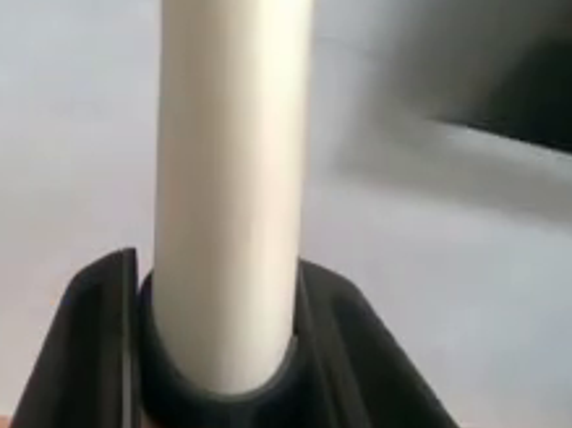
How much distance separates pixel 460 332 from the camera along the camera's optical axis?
934 millimetres

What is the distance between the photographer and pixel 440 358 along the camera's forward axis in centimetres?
94.9

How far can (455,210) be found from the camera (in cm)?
82.3

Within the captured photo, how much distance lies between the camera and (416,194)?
792 mm

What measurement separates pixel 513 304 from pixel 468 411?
164mm

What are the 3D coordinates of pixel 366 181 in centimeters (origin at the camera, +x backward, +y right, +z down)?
(-76.0, 6.6, -2.7)

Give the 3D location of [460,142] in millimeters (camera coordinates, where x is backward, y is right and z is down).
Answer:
(-760, 144, -58)

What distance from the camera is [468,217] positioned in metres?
0.84

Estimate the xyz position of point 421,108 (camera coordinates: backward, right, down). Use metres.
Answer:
(-0.726, 0.106, -0.084)

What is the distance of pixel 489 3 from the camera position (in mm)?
671

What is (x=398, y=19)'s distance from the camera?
0.67 m

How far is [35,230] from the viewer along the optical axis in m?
0.65

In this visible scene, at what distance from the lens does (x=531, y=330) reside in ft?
2.89
